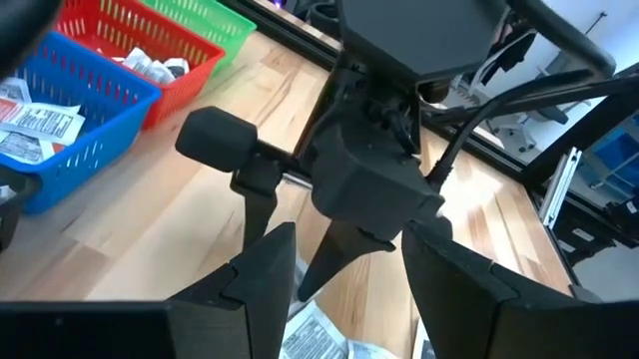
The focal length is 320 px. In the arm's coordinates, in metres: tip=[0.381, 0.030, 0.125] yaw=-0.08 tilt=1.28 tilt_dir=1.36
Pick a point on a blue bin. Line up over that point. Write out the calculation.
Blue bin: at (74, 78)
Where the gripper would land: below the picture
Gap right in the picture ≈ -0.182 m
Gap up in the picture ≈ 0.169 m
Picture right, in the arm's axes = (cos(yaw), sin(yaw)) = (cos(-0.08), sin(-0.08)) = (0.997, -0.080)
Picture up, in the arm's axes = (-sin(yaw), cos(yaw)) = (0.080, 0.997)
Move = gap right × picture right + gap up × picture up = -0.182 × (0.997, -0.080) + 0.169 × (0.080, 0.997) = (-0.168, 0.183) m
Target = tip + move = (0.381, 0.030) + (-0.168, 0.183) = (0.213, 0.213) m
Distance to move = √((-0.168)² + 0.183²) = 0.248 m
Lined up before the move (within 0.02 m)? 0.248 ≥ 0.02, so no
